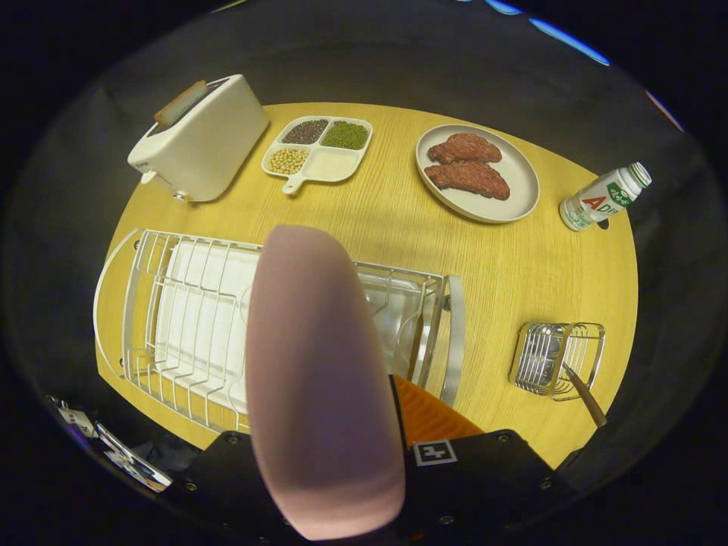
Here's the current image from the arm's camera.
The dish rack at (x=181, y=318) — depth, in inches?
11.2 in

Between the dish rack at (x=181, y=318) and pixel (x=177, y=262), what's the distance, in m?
0.098 m

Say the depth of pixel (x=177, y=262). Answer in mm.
302 mm

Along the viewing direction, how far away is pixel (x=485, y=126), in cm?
38.2 cm

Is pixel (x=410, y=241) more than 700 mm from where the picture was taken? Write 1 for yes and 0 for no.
0

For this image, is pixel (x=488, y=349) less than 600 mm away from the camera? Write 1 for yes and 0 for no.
1

